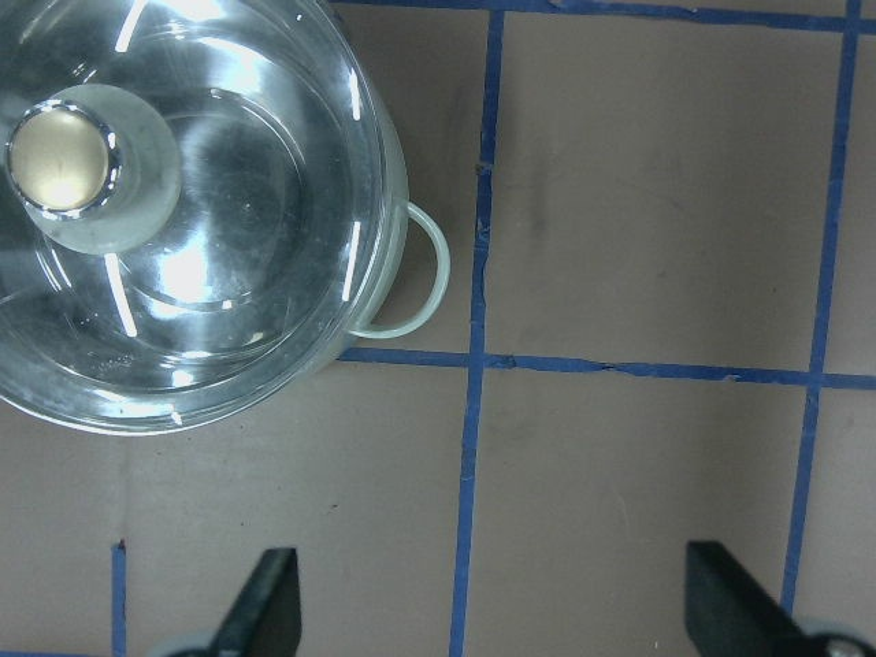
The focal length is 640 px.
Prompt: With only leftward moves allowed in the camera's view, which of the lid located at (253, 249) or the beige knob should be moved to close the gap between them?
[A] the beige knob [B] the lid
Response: [B] the lid

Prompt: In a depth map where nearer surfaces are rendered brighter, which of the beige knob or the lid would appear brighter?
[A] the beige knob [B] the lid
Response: [A] the beige knob

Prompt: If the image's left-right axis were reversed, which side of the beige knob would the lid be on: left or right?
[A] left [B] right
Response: [A] left

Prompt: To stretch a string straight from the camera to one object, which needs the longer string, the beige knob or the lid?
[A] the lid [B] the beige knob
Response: [A] the lid

